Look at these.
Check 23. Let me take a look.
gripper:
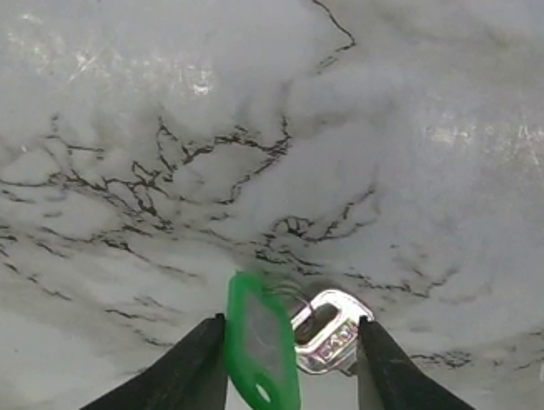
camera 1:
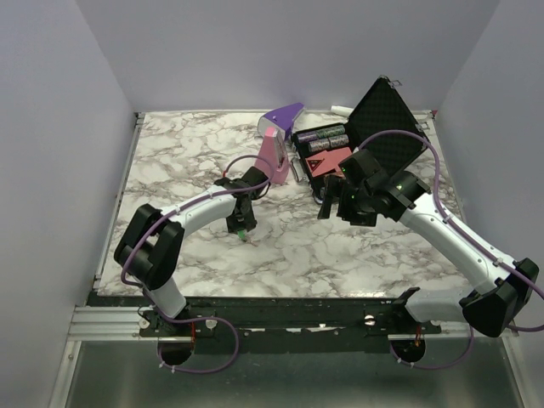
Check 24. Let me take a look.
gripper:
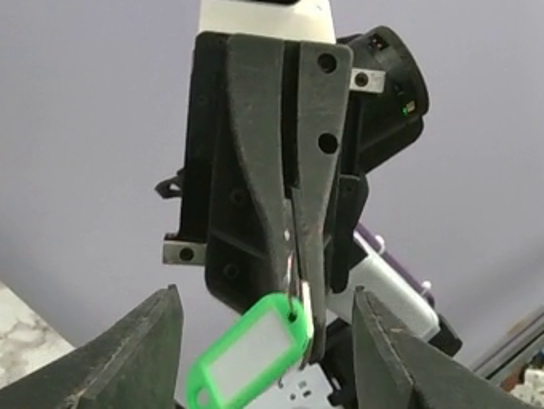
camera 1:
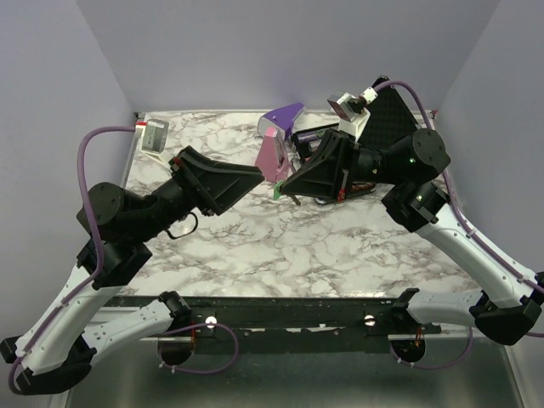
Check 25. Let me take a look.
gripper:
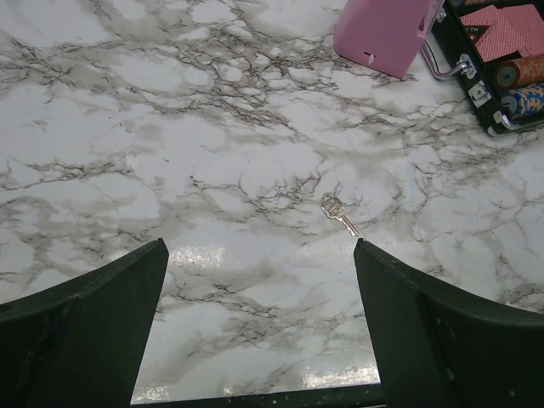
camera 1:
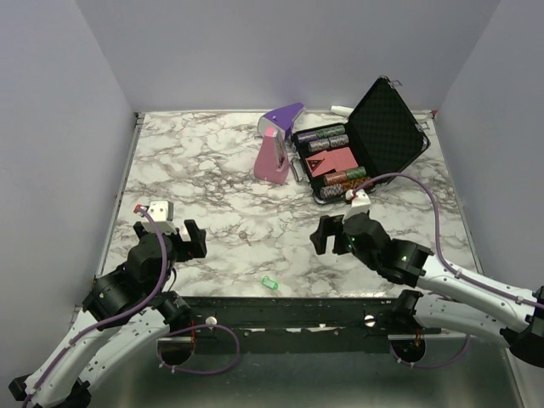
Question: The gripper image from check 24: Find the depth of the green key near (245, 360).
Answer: Depth: 17.9 cm.

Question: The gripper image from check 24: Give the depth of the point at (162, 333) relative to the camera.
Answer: Around 12.7 cm.

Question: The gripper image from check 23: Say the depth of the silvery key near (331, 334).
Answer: Roughly 17.8 cm from the viewpoint.

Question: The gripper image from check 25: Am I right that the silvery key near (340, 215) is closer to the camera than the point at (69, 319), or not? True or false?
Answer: False.

